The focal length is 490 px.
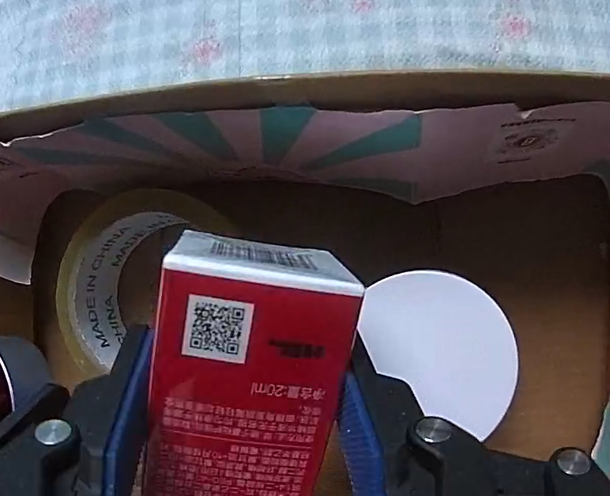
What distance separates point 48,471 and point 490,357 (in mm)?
132

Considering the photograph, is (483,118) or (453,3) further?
(453,3)

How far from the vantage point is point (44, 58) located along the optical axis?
262mm

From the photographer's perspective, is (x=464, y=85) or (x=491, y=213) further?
(x=491, y=213)

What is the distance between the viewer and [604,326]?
0.185 m

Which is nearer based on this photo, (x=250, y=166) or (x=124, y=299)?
(x=250, y=166)

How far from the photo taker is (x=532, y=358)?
193mm

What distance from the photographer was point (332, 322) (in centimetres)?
9.6

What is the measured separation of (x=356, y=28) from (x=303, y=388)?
18.4 centimetres

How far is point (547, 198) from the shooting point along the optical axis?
0.193m

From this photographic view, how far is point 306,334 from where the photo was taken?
9.6cm

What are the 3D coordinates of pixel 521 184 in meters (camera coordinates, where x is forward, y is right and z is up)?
(0.195, 0.095, 0.026)

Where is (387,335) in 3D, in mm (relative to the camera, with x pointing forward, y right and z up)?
(158, 28, -29)

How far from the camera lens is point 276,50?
22.8 cm

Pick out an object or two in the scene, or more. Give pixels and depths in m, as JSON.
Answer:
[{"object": "white lid", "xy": [443, 372], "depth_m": 0.152}, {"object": "red carton", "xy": [238, 435], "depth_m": 0.097}]

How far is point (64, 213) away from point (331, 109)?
17.5cm

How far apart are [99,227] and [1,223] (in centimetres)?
6.4

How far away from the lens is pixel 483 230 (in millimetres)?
199
